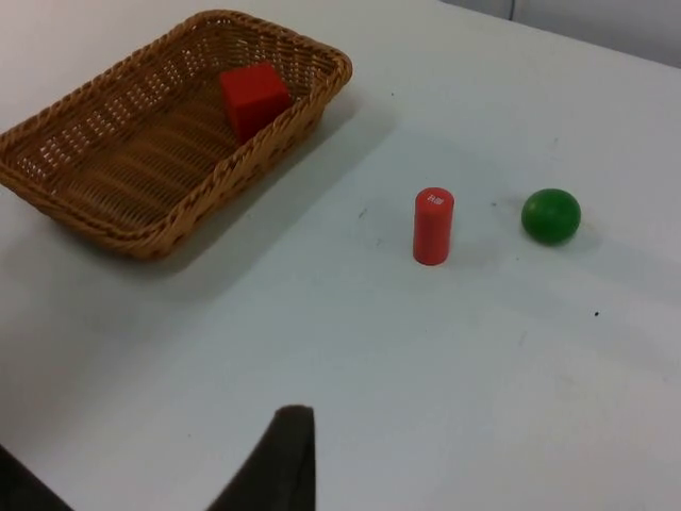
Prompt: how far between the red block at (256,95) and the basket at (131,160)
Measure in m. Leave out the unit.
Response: 0.136

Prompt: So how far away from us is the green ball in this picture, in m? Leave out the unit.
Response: 0.506

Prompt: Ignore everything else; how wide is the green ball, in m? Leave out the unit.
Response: 0.044

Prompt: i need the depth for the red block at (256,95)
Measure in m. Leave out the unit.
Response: 0.574

